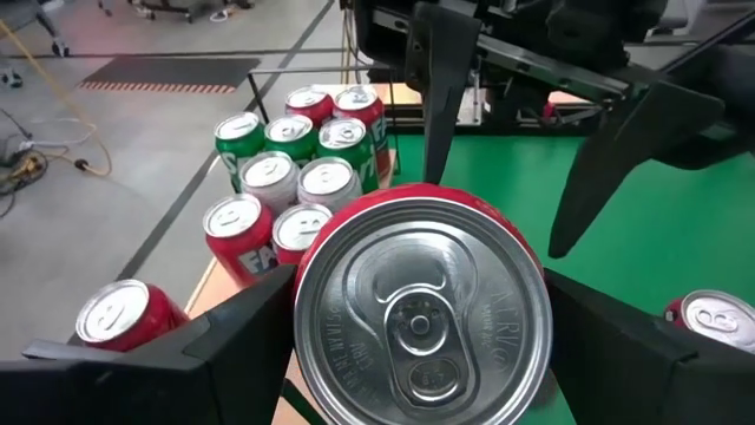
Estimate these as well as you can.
### What about the red can seen at (237, 218), within 0.1 m of the jaw tips?
Options: Yes | No
No

### Do you know how far the fingertips are from the Sprite can seen at (347, 143)?
Options: 0.131 m | 0.084 m | 0.315 m | 0.203 m
0.315 m

